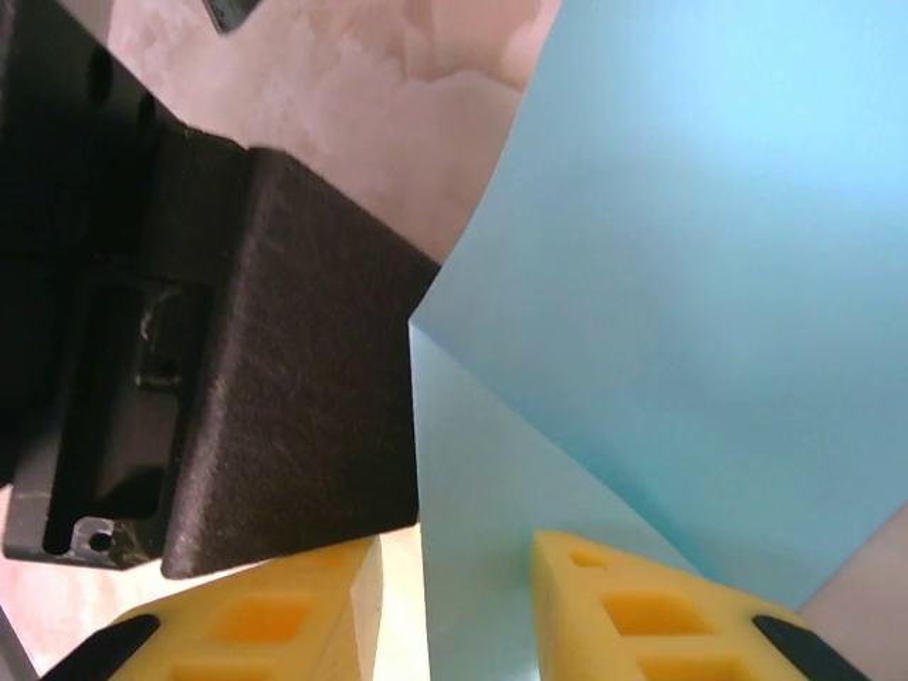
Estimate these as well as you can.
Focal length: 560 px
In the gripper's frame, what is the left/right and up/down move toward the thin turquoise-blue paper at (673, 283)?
4.0 cm right / 3.8 cm up.
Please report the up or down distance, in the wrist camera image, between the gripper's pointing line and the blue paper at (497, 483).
1.9 cm up.
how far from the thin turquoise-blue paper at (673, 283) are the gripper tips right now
6.2 cm.
